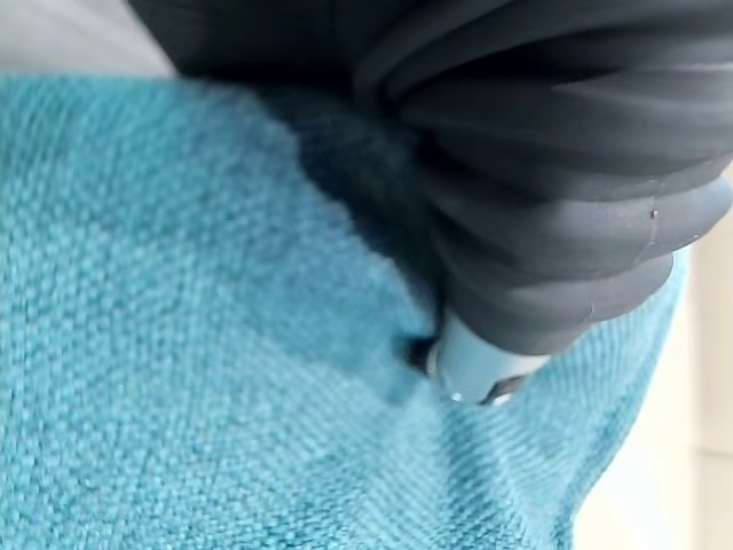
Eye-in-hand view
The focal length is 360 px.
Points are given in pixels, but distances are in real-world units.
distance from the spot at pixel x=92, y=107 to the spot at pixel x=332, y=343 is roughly 9.9 cm
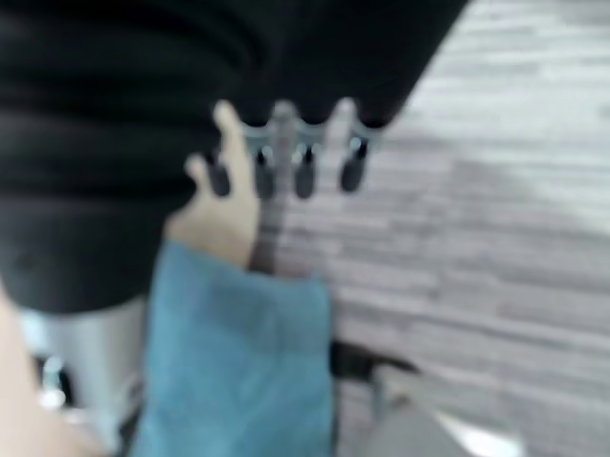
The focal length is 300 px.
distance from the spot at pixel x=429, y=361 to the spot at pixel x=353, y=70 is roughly 53.2 cm
